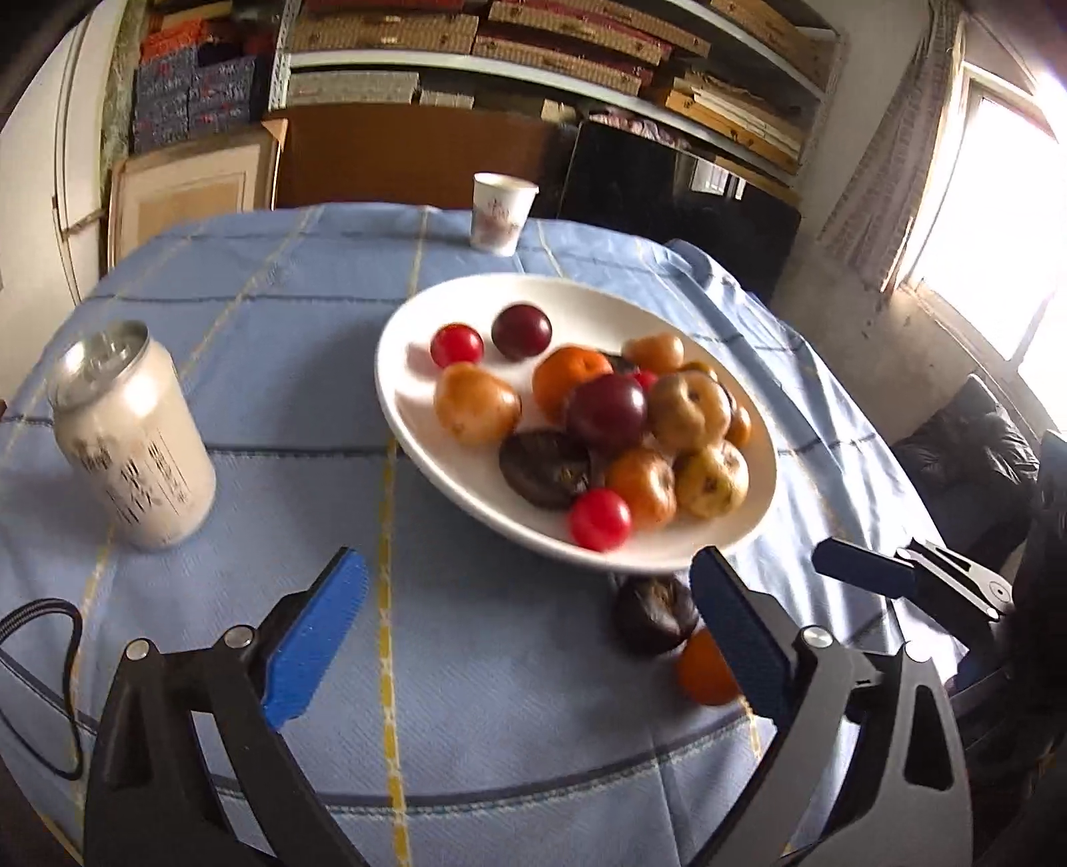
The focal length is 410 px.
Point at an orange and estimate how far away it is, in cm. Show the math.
Position in the image: (572, 365)
Opposite edges: (538, 405), (593, 350)
Size in the image = √((593 - 538)² + (405 - 350)²) = 78 px
Physical size ≈ 4.3 cm
Distance = focal length × physical size / size in the image = 410 × 4.3 / 78 = 22.6 cm
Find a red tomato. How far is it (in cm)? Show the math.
Position in the image: (598, 519)
Opposite edges: (568, 519), (631, 519)
Size in the image = 631 - 568 = 63 px
Physical size ≈ 2.7 cm
Distance = focal length × physical size / size in the image = 410 × 2.7 / 63 = 17.6 cm
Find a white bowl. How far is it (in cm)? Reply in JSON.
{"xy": [587, 317], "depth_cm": 32.6}
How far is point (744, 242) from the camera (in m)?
1.231
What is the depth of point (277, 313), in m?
0.269
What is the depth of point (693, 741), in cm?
13.2
